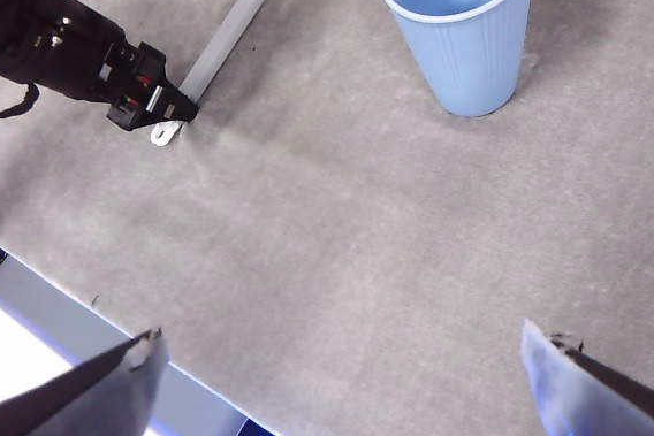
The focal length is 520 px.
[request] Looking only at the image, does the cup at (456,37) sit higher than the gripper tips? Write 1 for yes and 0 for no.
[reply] 1
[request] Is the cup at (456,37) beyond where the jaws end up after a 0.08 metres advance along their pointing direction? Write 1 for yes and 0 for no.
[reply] 1
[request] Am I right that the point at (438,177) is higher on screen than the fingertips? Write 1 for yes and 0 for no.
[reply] 1
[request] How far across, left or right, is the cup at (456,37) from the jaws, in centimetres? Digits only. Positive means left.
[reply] -5.5
